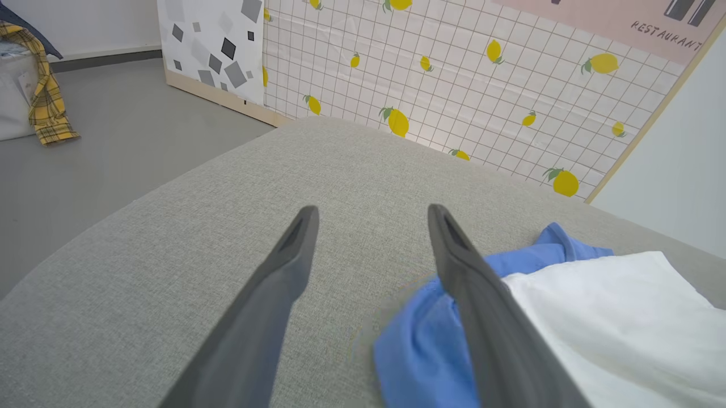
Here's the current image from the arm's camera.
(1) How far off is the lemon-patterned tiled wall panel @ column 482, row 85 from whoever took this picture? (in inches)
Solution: 33.1 inches
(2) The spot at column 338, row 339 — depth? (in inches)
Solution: 7.4 inches
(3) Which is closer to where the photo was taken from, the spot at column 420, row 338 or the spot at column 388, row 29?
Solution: The spot at column 420, row 338
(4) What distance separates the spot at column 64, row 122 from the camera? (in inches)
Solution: 31.8 inches
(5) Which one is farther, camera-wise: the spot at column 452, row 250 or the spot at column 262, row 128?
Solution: The spot at column 262, row 128
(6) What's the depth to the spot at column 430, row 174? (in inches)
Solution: 15.1 inches
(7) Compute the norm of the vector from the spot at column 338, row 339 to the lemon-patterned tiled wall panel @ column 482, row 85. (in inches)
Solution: 34.3 inches
